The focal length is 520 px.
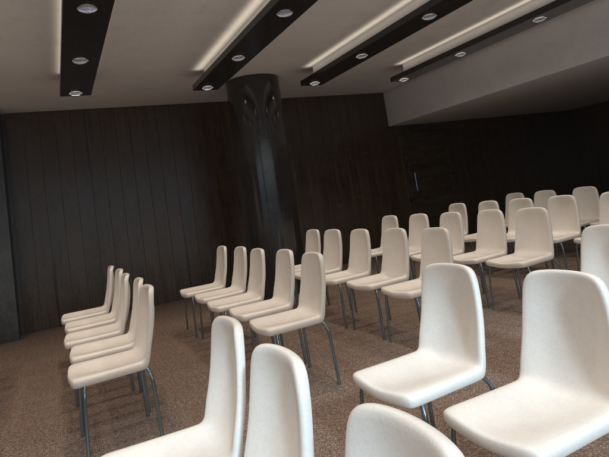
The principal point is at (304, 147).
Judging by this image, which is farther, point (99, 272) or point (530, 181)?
point (530, 181)

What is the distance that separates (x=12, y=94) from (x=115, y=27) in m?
2.69

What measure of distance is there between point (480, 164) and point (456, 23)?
5599mm

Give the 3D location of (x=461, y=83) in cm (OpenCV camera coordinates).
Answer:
(257, -105, 854)

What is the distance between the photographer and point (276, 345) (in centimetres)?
156

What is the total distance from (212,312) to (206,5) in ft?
9.61

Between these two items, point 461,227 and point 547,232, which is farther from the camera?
point 461,227

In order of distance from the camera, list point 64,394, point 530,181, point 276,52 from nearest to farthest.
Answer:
point 64,394
point 276,52
point 530,181

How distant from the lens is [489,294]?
18.3 feet

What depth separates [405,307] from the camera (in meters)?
5.54

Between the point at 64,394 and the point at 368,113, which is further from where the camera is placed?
the point at 368,113

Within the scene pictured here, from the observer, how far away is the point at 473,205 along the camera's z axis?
1108 centimetres

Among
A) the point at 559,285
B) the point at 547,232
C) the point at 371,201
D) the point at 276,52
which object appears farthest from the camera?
the point at 371,201

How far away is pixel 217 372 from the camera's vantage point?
212 centimetres

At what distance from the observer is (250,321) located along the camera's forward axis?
386cm

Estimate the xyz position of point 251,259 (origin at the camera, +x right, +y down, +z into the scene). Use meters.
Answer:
(-0.52, 1.10, 5.14)

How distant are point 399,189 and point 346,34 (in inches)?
192

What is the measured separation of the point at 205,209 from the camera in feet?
28.3

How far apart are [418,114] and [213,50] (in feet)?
15.6

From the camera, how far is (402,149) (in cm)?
1051

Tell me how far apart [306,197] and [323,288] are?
5.71 m

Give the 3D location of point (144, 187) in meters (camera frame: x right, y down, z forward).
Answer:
(-2.54, 0.63, 8.27)

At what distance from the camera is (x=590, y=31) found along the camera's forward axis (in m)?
6.47
